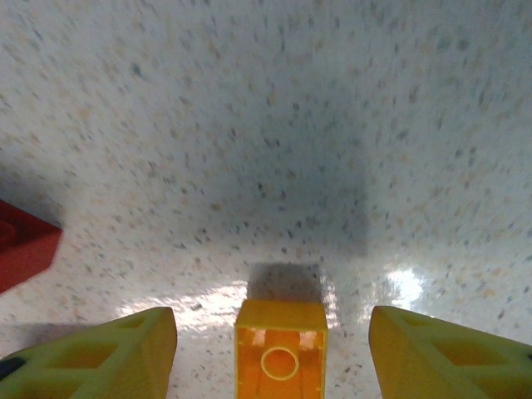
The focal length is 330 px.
Which direction, left or right from the camera's perspective, does the upside-down orange brick near <280, 350> travel if someone pushes it directly away from the red brick near <24, 245>?
Right.

If you traced a finger across the picture starting from its right side, would it hit the upside-down orange brick near <280, 350> after the red brick near <24, 245>?
No.

